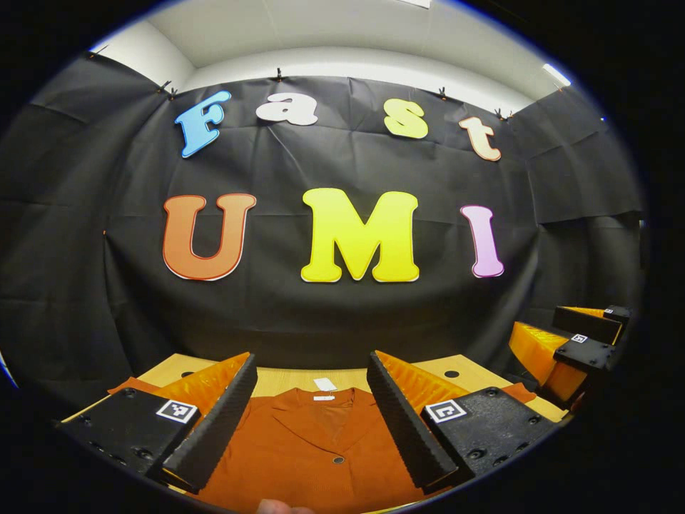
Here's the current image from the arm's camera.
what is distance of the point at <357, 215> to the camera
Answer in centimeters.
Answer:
around 66.8 cm
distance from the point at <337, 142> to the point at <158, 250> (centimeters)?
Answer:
around 73.0 cm
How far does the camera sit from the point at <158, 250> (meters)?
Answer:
around 0.568 m
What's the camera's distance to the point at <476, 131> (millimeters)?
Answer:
around 777 mm
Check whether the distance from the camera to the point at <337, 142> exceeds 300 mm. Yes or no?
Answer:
yes
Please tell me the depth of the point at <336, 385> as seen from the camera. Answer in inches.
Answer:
around 22.5 in
